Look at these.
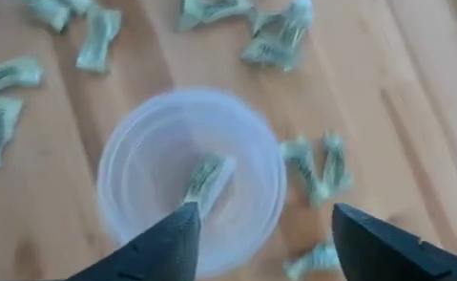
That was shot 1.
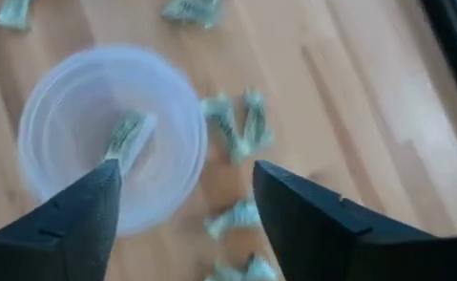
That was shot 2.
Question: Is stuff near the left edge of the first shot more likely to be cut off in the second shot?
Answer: Yes.

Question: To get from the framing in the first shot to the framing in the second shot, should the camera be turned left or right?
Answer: Right.

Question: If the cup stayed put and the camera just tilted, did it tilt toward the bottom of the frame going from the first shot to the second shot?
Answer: Yes.

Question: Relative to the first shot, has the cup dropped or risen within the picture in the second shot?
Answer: Risen.

